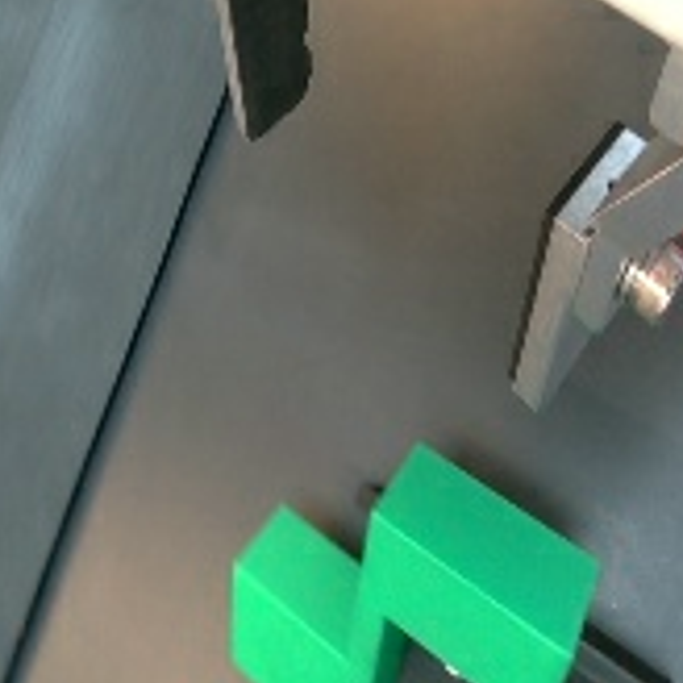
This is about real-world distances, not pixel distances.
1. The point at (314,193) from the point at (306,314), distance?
1.8 inches
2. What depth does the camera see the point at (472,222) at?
11.2 inches
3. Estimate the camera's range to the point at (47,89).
11.9 inches
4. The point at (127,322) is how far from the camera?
12.9 inches
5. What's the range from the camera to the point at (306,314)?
12.1 inches
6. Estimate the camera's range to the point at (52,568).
13.2 inches
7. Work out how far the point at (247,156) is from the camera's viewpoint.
13.0 inches
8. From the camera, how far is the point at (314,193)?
12.3 inches
